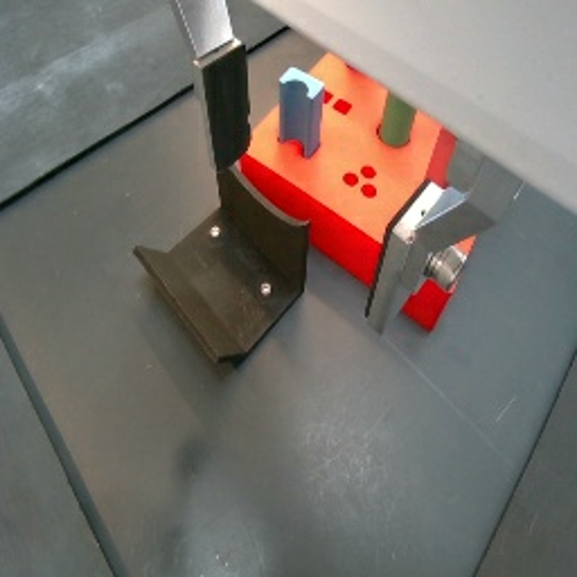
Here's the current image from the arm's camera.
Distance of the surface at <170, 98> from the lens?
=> Estimated at 47.0 cm.
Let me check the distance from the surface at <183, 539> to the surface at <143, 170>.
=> Somewhere around 30.8 cm.
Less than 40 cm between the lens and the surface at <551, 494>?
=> yes
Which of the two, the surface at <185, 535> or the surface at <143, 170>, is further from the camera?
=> The surface at <143, 170> is deeper.
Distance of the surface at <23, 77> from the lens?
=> About 39.4 cm from the camera.
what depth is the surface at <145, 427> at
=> 28.7 cm or so.
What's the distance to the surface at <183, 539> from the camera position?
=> Maybe 25.2 cm.
